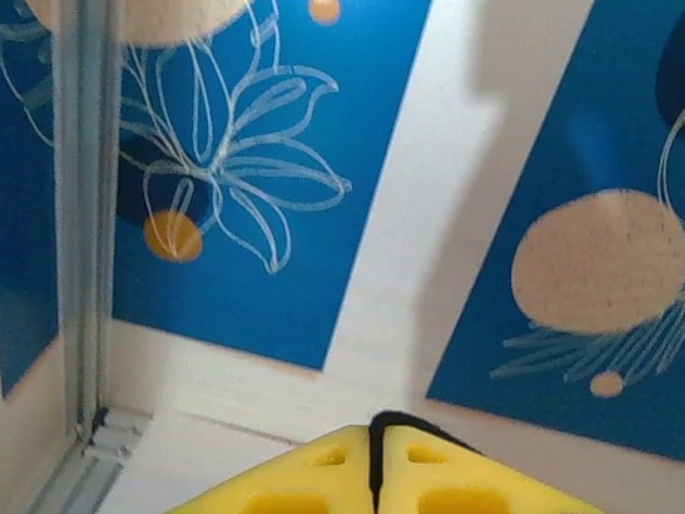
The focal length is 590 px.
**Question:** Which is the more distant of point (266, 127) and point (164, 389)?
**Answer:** Point (164, 389)

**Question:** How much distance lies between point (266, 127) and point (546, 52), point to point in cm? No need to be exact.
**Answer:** Approx. 25 cm

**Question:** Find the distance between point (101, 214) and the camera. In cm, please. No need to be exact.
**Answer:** Approx. 59 cm

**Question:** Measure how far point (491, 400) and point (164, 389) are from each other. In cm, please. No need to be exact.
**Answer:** Approx. 40 cm

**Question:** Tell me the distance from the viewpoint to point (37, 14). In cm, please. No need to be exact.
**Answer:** Approx. 44 cm

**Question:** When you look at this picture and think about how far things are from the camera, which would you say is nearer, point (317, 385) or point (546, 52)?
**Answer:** Point (546, 52)

